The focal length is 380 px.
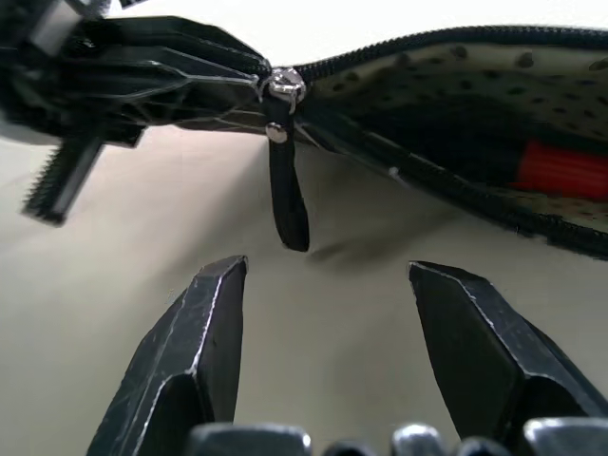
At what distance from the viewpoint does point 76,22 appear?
0.124 m

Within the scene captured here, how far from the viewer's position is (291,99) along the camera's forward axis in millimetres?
112

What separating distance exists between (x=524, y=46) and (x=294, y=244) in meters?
0.093

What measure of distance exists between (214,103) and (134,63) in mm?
28

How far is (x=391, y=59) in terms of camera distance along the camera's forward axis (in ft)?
0.343

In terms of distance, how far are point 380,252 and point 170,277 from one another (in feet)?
0.305

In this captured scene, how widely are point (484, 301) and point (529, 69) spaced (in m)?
0.068

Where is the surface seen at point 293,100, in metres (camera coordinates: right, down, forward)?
(-0.002, -0.038, 0.113)

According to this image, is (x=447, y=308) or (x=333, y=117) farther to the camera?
(x=333, y=117)

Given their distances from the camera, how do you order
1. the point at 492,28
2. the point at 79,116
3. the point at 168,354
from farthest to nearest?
the point at 79,116
the point at 492,28
the point at 168,354

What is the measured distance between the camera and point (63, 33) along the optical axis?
122 millimetres

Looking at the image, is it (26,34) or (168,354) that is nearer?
(168,354)

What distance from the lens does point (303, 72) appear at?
11.3cm

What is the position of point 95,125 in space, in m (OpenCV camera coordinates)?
(-0.077, -0.038, 0.140)

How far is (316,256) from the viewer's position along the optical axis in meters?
0.151

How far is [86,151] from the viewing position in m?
0.138

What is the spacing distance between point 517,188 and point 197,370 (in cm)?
13.6

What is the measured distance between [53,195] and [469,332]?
137mm

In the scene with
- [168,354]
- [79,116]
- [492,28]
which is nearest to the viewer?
[168,354]

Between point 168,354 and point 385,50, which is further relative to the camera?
point 385,50

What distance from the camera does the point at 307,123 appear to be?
0.394 ft

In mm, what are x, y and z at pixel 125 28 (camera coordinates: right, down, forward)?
(-57, -65, 122)

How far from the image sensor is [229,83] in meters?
0.116
